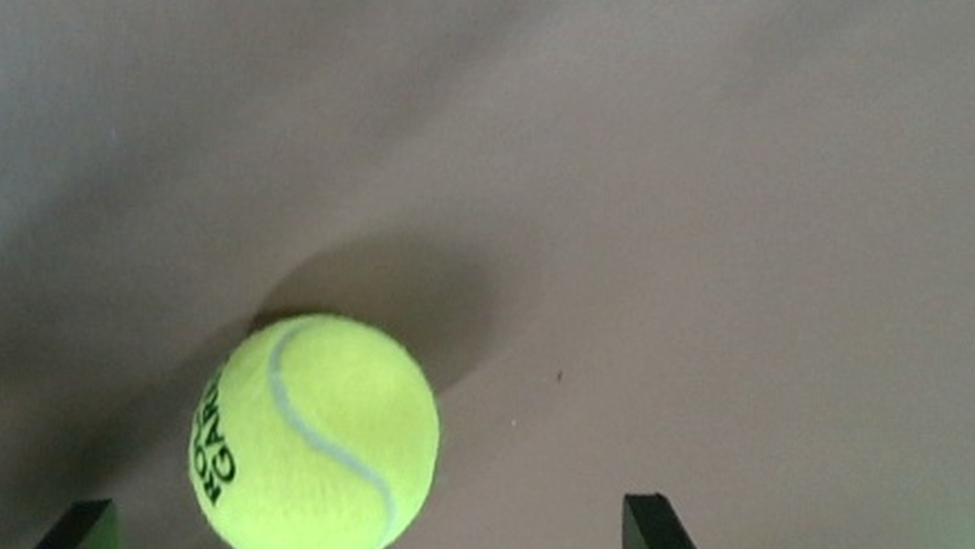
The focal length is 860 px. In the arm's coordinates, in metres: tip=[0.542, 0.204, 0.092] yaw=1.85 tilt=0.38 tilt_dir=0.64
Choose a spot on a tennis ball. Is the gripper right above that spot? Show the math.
Tennis ball: at (314, 446)
Spot straight below the gripper: (340, 256)
Gap right in the picture: about -0.012 m
Gap up in the picture: about -0.019 m
Picture right, in the arm's axes = (cos(yaw), sin(yaw)) = (cos(1.85), sin(1.85)) = (-0.276, 0.961)
Picture up, in the arm's axes = (-sin(yaw), cos(yaw)) = (-0.961, -0.276)
Move = gap right * picture right + gap up * picture up = -0.012 * (-0.276, 0.961) + (-0.019) * (-0.961, -0.276) = (0.022, -0.006) m
Goal = tip + move = (0.542, 0.204) + (0.022, -0.006) = (0.564, 0.198) m
Distance to move = sqrt(0.022^2 + (-0.006)^2) = 0.023 m
Lined up (within 0.02 m)? 0.023 >= 0.02, so no
